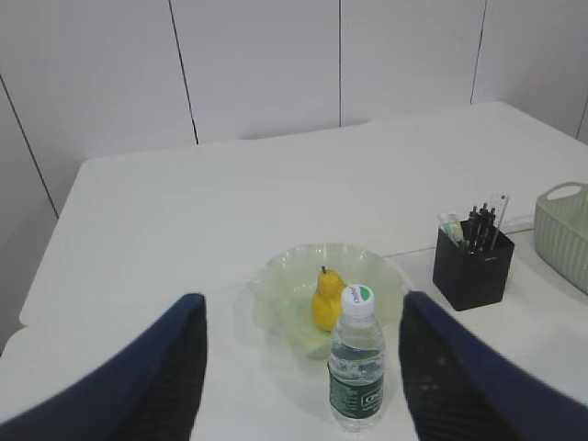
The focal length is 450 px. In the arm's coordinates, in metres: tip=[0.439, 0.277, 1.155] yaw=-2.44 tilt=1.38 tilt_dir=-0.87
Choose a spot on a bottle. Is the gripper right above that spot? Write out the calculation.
Bottle: pixel (356, 363)
Where the gripper would land: below the picture
Error right in the picture ≈ 0.054 m
Error up in the picture ≈ 0.215 m
Picture right, in the arm's axes = (cos(yaw), sin(yaw)) = (cos(-2.44), sin(-2.44)) = (-0.764, -0.645)
Picture up, in the arm's axes = (-sin(yaw), cos(yaw)) = (0.645, -0.764)
Move = error right * picture right + error up * picture up = 0.054 * (-0.764, -0.645) + 0.215 * (0.645, -0.764) = (0.097, -0.199) m
Target = tip + move = (0.439, 0.277) + (0.097, -0.199) = (0.536, 0.078) m
Distance to move = sqrt(0.097^2 + (-0.199)^2) = 0.221 m
Lined up (within 0.02 m)? 0.221 >= 0.02, so no
